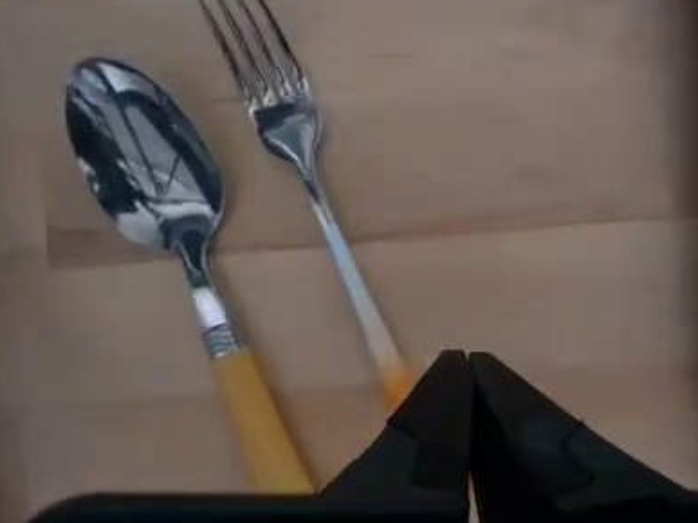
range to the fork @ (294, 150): 7.8 inches
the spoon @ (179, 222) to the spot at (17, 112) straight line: 2.7 inches
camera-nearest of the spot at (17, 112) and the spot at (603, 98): The spot at (603, 98)
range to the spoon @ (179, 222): 8.0 inches
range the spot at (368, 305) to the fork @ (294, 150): 2.2 inches
